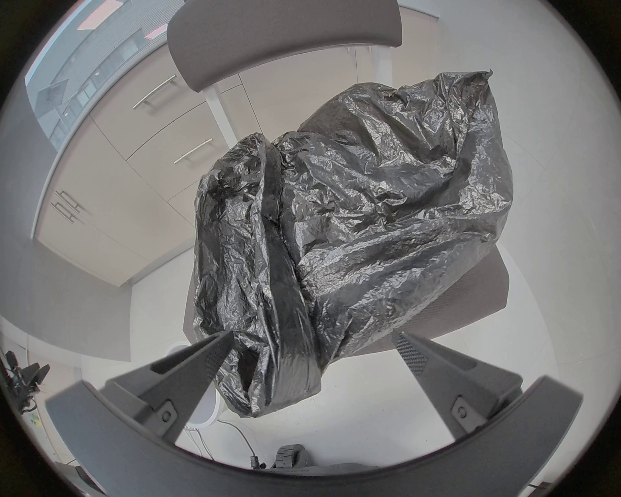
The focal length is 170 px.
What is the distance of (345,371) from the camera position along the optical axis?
1.484 feet

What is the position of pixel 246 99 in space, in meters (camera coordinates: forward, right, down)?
(0.378, -0.189, -0.445)

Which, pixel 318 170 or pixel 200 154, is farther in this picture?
pixel 200 154

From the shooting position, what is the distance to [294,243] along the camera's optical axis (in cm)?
15.2

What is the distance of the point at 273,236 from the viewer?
0.15 meters

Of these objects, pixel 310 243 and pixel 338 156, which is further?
pixel 338 156

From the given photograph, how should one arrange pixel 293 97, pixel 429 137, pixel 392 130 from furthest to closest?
1. pixel 293 97
2. pixel 392 130
3. pixel 429 137

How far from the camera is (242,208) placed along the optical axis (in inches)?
6.88

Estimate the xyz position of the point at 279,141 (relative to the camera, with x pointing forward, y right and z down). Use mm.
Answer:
(244, -48, -176)

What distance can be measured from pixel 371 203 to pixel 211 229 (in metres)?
0.16

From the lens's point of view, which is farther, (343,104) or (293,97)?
(293,97)

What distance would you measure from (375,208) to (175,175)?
66.0 cm

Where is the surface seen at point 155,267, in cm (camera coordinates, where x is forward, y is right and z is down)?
(79.9, -95.0, 11.4)

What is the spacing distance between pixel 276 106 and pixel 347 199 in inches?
19.99

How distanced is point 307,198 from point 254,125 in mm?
487

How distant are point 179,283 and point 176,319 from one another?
190mm

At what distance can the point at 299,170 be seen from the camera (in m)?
0.19

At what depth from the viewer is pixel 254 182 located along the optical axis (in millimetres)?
198

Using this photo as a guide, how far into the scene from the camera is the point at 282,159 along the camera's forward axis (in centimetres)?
22.0

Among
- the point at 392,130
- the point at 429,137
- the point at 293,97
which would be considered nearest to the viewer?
the point at 429,137

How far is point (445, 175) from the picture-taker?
131 mm

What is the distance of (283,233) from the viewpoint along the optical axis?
0.526 feet

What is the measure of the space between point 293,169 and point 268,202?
0.207 ft
